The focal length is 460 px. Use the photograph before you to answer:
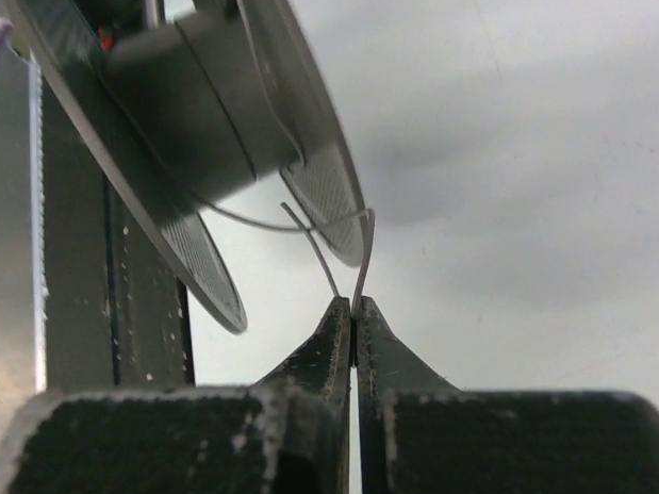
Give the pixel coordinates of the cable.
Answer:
(366, 259)

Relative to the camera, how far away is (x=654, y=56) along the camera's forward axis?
40.8 cm

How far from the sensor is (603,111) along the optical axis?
1.317 feet

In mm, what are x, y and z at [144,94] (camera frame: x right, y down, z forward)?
(-72, -60, 183)

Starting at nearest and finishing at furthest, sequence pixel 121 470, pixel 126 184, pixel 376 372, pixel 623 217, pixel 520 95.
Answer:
pixel 121 470, pixel 376 372, pixel 126 184, pixel 623 217, pixel 520 95

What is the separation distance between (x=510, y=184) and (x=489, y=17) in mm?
170

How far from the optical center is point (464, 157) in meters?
0.405

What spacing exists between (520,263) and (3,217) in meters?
0.464

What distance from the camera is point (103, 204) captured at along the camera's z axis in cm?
42.3

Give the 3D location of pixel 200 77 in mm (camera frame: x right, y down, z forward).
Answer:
(-50, -67, 183)

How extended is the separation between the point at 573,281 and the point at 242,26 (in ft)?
1.078

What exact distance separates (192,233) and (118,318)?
0.818ft

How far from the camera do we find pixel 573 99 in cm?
40.6

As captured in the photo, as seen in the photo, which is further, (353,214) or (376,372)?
(353,214)

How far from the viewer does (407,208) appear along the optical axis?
400 millimetres

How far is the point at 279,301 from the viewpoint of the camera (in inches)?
15.51

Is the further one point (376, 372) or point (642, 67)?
point (642, 67)

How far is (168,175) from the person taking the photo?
190 mm
